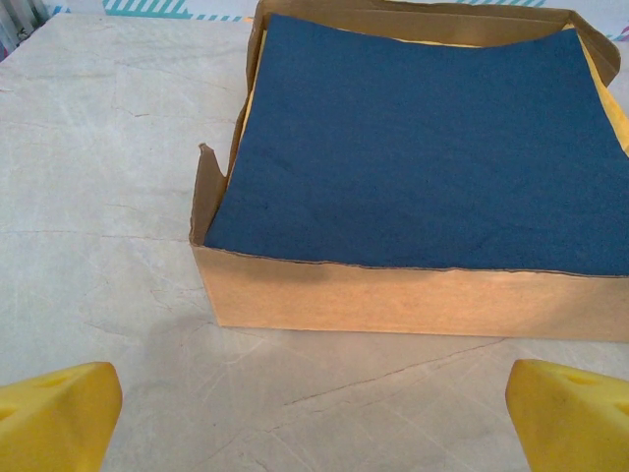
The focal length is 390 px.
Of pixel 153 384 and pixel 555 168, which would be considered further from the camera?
pixel 555 168

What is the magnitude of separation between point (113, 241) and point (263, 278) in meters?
0.106

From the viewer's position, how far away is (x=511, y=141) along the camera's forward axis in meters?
0.201

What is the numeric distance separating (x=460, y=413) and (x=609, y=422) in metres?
0.091

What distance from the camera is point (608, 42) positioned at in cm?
22.1

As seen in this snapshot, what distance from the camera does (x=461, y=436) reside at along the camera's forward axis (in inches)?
5.57

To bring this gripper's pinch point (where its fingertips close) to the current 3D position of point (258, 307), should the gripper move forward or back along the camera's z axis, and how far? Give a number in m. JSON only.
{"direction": "forward", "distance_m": 0.055}

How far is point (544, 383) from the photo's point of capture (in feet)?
0.260

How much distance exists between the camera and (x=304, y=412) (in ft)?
0.477

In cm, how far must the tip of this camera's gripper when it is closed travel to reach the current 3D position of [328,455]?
6.1

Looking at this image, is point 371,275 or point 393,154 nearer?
point 371,275

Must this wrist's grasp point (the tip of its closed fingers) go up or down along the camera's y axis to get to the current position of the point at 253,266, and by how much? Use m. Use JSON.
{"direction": "up", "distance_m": 0.026}

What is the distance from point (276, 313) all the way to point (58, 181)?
0.161 metres

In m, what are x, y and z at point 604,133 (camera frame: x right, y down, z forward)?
(0.161, -0.057, 0.208)

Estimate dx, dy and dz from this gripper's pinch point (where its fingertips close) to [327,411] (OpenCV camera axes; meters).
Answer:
(0.006, 0.031, 0.053)

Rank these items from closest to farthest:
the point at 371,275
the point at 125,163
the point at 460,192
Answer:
the point at 371,275 < the point at 460,192 < the point at 125,163

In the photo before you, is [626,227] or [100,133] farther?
[100,133]

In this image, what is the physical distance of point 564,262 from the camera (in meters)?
0.150

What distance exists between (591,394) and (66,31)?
0.433 metres

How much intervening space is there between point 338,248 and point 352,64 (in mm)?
138

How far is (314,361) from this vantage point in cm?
15.8

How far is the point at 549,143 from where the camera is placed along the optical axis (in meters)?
0.201

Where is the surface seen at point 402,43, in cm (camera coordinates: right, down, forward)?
(6.2, -12.9, 25.6)

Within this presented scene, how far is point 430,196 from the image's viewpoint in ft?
0.574

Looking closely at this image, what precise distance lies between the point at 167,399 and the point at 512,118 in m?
0.220

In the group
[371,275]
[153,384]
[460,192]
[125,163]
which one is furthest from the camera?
[125,163]

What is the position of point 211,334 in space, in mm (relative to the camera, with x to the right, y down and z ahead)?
(-41, 41, 164)
